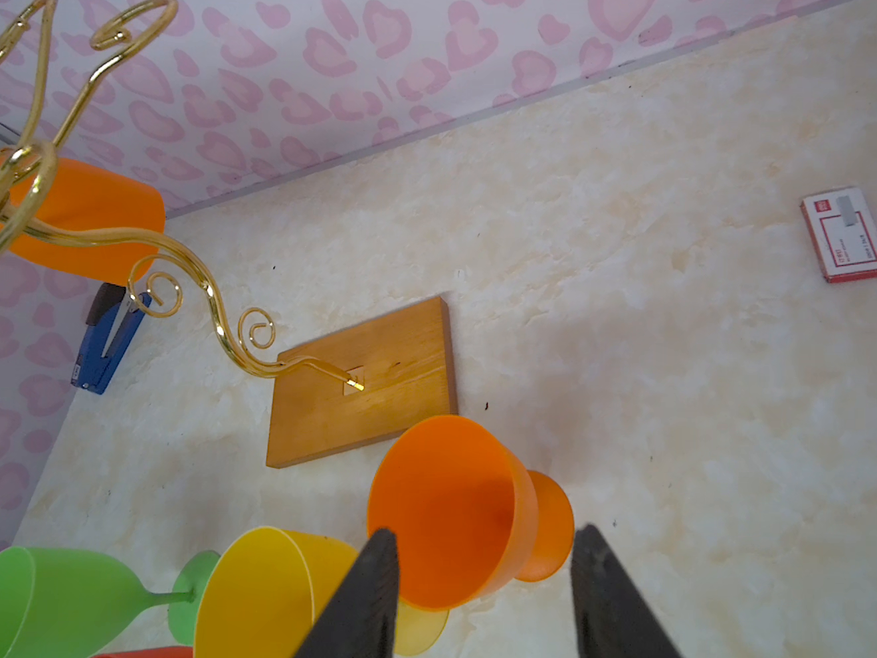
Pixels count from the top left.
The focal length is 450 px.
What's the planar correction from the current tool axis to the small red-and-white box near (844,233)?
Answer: right: 28.4 cm, down: 2.5 cm
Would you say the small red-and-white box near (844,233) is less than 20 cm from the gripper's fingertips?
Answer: no
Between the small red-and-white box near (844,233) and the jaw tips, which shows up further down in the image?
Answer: the jaw tips
